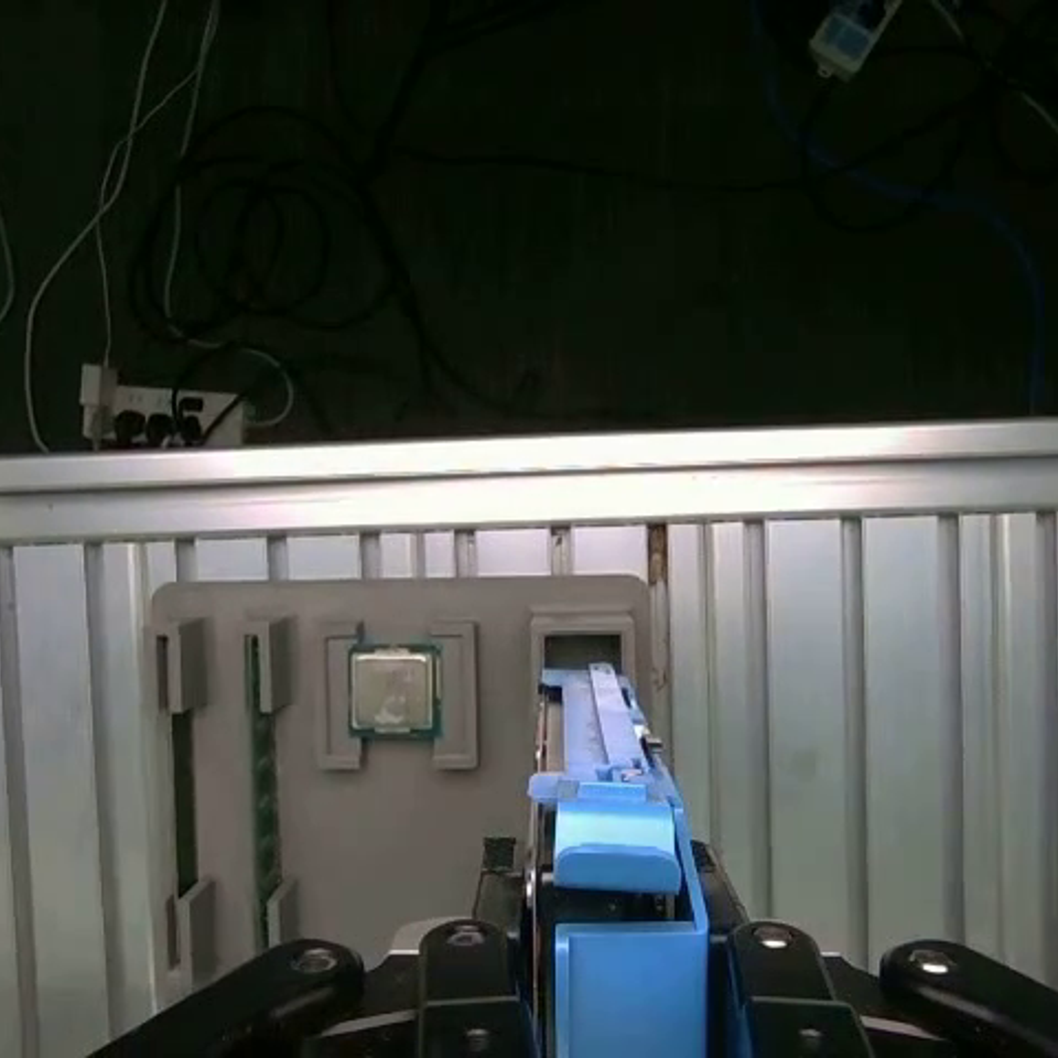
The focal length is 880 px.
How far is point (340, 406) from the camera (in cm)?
120.0
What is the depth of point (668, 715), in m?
0.354
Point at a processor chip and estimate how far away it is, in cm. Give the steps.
Pixel: (391, 677)
Opposite edges: (393, 646), (393, 735)
Span in pixels = 735 − 646 = 89 px
Physical span ≈ 3.5 cm
Distance = focal length × physical span ÷ span in pixels = 880 × 3.5 ÷ 89 = 34.6 cm
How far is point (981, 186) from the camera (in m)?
1.159
